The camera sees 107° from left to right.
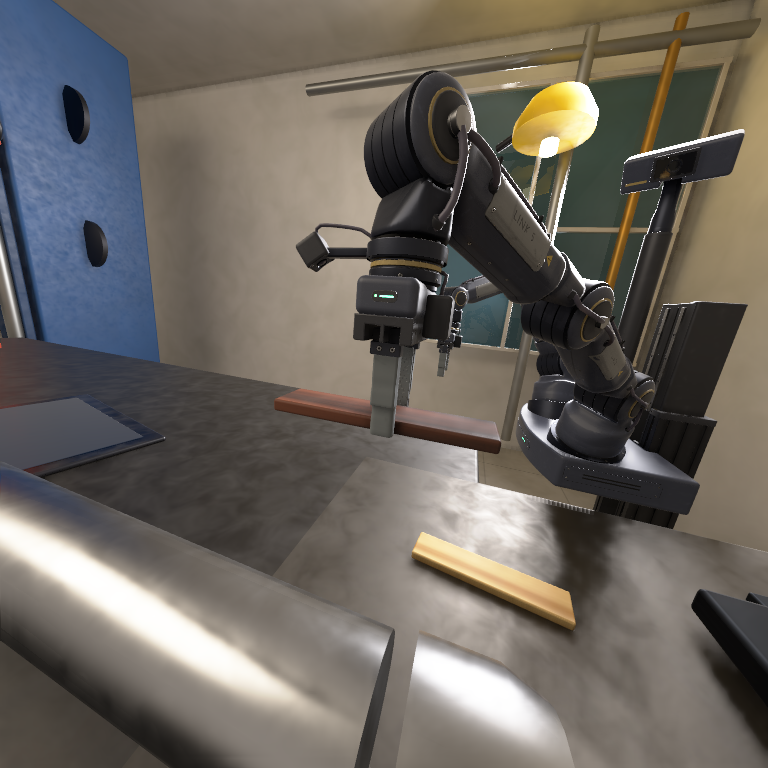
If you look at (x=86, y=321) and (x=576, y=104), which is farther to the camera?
(x=86, y=321)

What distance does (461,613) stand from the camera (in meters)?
0.363

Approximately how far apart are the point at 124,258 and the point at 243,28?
6.670 feet

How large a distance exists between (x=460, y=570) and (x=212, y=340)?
3.882 meters

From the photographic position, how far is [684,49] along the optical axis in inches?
71.61

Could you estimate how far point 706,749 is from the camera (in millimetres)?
262

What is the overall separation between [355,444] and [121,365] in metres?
1.387

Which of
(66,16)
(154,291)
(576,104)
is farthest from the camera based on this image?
(154,291)

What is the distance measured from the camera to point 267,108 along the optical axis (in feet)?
8.806

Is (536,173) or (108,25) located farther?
(108,25)

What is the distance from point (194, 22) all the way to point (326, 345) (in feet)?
8.793

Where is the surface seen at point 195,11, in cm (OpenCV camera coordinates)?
(-140.9, -278.4, 208.9)

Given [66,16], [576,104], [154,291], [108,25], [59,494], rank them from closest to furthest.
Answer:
[59,494] → [576,104] → [66,16] → [108,25] → [154,291]

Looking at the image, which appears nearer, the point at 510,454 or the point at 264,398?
the point at 264,398

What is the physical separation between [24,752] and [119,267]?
9.933 ft

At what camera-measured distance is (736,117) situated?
1.690 meters

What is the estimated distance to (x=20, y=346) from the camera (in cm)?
158.9

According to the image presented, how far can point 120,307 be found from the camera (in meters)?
2.317

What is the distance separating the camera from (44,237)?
185.8 centimetres

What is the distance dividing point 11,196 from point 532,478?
398.4 cm

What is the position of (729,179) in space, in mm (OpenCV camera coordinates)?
(2061, -1220, 1667)

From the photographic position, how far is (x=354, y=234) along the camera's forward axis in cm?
269.0

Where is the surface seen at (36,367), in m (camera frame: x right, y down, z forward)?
(-1.530, -0.073, 1.230)
